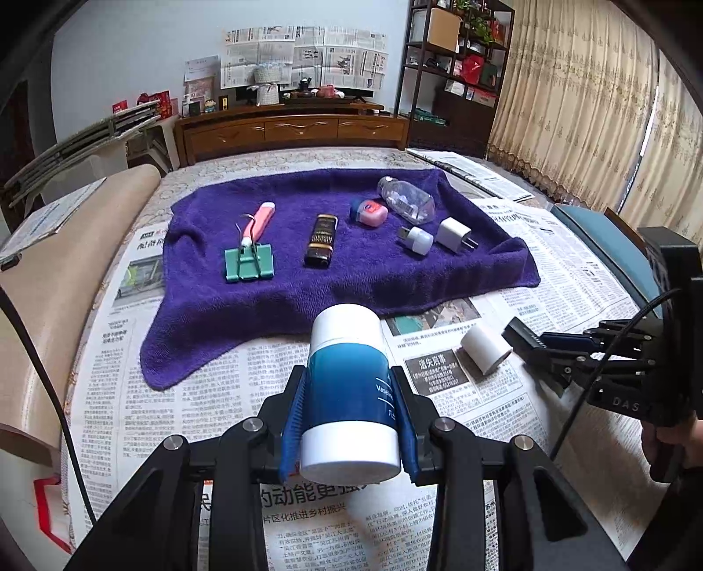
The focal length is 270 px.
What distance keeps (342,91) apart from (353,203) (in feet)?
6.908

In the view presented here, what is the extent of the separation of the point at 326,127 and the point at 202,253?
2010 millimetres

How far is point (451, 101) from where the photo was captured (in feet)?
6.212

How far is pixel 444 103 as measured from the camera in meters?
1.967

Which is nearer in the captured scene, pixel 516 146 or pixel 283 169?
pixel 283 169

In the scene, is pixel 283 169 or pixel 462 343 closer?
pixel 462 343

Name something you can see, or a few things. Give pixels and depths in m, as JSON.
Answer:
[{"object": "wooden sideboard", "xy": [289, 131], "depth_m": 1.690}, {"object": "dark lighter", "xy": [321, 240], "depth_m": 0.247}, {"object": "white charger", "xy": [454, 233], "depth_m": 0.261}, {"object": "pink pen", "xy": [259, 217], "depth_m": 0.268}, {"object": "pink case", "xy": [370, 212], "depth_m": 0.280}, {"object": "green binder clip", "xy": [249, 262], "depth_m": 0.217}]

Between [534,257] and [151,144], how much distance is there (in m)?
2.226

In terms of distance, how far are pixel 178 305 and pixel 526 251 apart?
0.317 meters

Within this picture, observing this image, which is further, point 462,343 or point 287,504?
point 462,343

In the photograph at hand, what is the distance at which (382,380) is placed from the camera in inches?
3.82

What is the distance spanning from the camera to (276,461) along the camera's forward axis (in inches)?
2.49

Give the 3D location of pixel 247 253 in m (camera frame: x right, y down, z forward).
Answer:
(-0.085, -0.045, 0.216)

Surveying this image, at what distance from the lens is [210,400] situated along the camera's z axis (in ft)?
0.497

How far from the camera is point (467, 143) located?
2.212 m

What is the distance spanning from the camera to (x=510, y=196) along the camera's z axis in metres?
0.446

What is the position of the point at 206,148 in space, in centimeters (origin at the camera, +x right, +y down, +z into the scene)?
(-104.8, -117.0, 155.5)

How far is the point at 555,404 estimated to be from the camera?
0.534 feet
